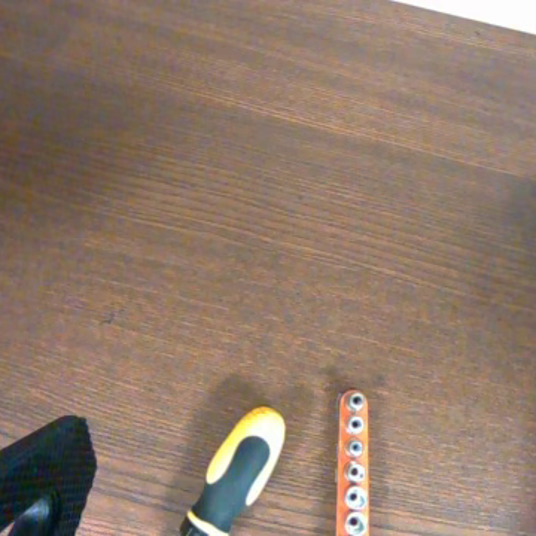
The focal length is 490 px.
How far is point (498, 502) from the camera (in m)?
0.278
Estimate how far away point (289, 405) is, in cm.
28.7
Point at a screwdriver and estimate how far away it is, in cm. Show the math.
Location: (237, 469)
Endpoints: (209, 463), (263, 490)
Size in pixels = √((263 − 209)² + (490 − 463)²) = 60 px
Actual size ≈ 3.1 cm
Distance = focal length × actual size / size in pixels = 490 × 3.1 / 60 = 25.3 cm
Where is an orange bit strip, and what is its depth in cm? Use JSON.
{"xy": [353, 462], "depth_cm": 26.3}
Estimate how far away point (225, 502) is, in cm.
24.2
